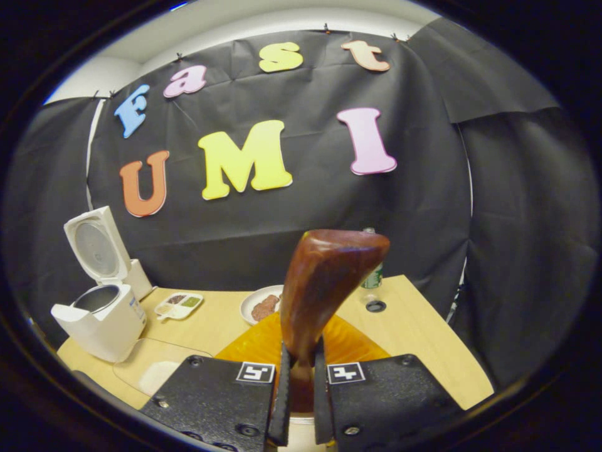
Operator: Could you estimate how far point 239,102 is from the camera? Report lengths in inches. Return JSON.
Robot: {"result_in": 26.0}
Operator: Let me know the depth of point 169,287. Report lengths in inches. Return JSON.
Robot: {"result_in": 29.4}
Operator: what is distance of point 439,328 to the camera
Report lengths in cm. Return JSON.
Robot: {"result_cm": 31.9}
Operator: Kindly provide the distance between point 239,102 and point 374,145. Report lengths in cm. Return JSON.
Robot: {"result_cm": 58.9}
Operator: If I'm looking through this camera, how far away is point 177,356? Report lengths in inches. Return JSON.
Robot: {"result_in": 12.1}
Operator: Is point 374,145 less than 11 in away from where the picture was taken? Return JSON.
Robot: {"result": false}
